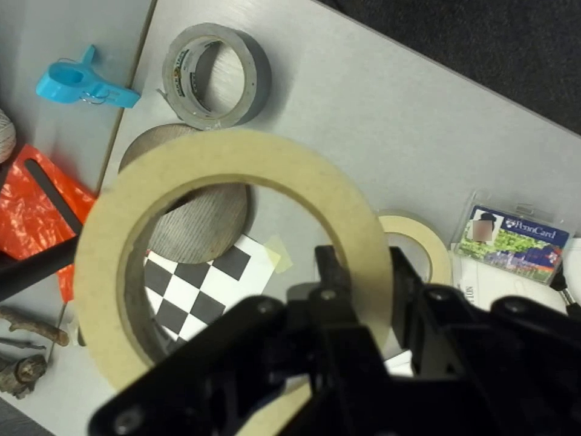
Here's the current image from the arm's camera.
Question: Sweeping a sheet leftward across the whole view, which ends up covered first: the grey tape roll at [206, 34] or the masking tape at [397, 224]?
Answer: the masking tape

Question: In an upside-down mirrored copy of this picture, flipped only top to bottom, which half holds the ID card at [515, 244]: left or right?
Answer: right

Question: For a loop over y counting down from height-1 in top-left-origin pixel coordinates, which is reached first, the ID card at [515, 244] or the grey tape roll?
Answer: the ID card

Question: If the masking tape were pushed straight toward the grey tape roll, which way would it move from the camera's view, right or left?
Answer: left

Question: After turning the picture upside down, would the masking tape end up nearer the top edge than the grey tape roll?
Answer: yes

